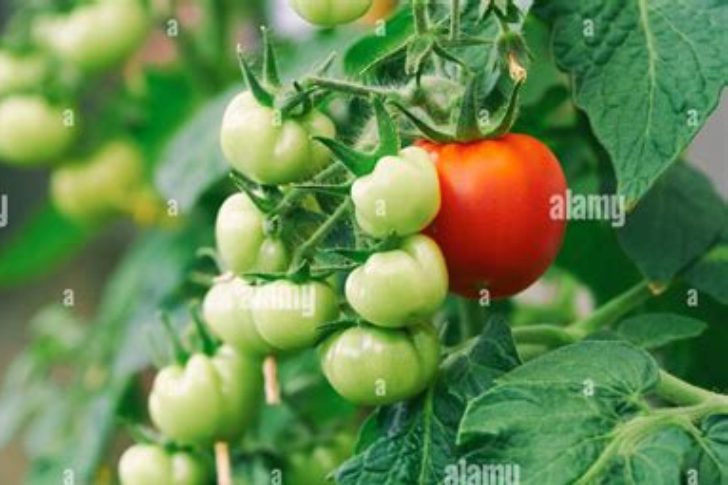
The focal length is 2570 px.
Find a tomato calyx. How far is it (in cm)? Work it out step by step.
Pixel: (470, 116)
Edges: (415, 126), (517, 105)
Apparent size = √((517 − 415)² + (126 − 105)²) = 104 px
Actual size ≈ 3.1 cm
Depth = focal length × actual size ÷ apparent size = 2570 × 3.1 ÷ 104 = 76.6 cm
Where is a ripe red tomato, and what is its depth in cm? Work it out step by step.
Pixel: (497, 213)
Edges: (495, 297), (498, 139)
Apparent size = √((498 − 495)² + (297 − 139)²) = 158 px
Actual size ≈ 4.7 cm
Depth = focal length × actual size ÷ apparent size = 2570 × 4.7 ÷ 158 = 76.4 cm
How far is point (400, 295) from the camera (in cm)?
74.1
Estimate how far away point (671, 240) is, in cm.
84.4
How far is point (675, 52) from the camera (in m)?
0.77
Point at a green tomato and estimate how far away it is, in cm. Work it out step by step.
Pixel: (272, 141)
Edges: (221, 128), (329, 156)
Apparent size = √((329 − 221)² + (156 − 128)²) = 112 px
Actual size ≈ 3.3 cm
Depth = focal length × actual size ÷ apparent size = 2570 × 3.3 ÷ 112 = 75.7 cm
